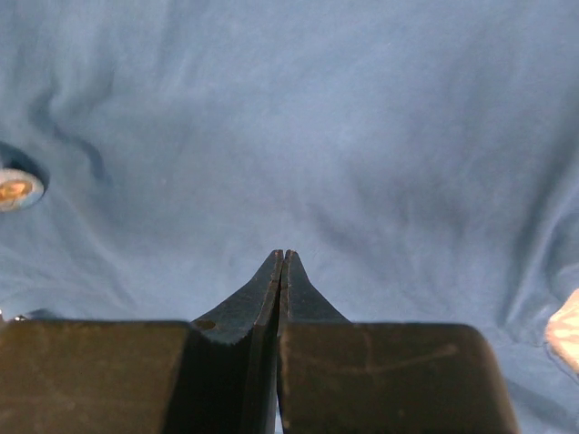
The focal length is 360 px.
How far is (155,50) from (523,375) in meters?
0.307

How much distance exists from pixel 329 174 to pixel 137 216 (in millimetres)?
129

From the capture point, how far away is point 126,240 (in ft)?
0.806

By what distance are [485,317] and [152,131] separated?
23.6 cm

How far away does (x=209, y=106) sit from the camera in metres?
0.194

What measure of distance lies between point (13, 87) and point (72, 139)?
4.1cm

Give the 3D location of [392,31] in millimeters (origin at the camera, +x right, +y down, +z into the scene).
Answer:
(48, -86, 163)

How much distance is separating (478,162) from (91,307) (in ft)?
0.960

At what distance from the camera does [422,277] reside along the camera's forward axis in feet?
0.728

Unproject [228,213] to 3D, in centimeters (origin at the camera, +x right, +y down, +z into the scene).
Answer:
(-3.8, -0.2, 22.4)

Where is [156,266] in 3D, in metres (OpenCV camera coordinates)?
(-0.093, 0.034, 0.251)

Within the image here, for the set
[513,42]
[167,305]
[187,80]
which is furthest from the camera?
[167,305]

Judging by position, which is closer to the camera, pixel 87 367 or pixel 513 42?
pixel 87 367

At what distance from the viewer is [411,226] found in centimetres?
20.7

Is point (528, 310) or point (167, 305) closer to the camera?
point (528, 310)

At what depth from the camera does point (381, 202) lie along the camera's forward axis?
20.3 centimetres

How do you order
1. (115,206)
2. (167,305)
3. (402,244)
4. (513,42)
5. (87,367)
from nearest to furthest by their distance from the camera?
(87,367) < (513,42) < (402,244) < (115,206) < (167,305)

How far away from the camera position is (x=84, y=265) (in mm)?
263

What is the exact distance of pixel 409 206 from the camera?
20.2 centimetres

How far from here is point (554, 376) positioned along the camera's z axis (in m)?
0.244

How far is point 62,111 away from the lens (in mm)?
210

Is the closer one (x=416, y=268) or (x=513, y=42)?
(x=513, y=42)

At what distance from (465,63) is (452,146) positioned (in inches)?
1.57
